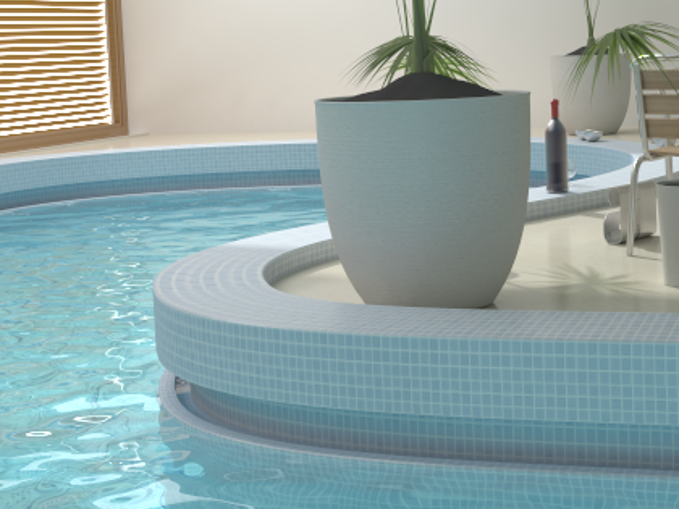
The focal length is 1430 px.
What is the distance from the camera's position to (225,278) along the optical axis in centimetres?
462

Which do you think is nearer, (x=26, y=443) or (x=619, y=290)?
(x=26, y=443)

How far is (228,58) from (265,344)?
1014 cm

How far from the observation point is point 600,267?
498 cm

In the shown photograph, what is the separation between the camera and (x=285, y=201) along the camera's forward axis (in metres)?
9.98

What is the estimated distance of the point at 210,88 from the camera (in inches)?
545

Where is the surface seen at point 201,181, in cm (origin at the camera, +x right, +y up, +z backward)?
(-106, 56, -1106)

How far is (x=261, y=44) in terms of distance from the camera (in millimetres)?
13567

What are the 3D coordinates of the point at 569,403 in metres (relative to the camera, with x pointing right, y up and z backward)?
(0.56, -0.36, -3.49)

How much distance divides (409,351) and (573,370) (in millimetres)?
415

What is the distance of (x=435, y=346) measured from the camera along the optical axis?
11.8ft

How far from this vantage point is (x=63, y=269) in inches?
287

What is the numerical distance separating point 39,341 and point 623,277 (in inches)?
86.9

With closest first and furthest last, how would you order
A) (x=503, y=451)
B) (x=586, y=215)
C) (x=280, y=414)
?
(x=503, y=451) < (x=280, y=414) < (x=586, y=215)

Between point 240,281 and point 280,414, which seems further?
point 240,281

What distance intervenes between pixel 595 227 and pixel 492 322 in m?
2.43

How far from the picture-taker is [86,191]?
35.3ft

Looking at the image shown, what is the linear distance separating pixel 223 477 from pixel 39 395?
1.19 m

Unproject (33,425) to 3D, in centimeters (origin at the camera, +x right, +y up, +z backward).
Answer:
(-89, -50, -425)

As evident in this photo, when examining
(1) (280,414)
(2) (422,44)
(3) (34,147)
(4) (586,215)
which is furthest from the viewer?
(3) (34,147)

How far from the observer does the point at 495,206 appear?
13.6 feet

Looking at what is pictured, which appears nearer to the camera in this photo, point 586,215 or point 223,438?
point 223,438

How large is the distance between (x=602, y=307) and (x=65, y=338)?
2.22m
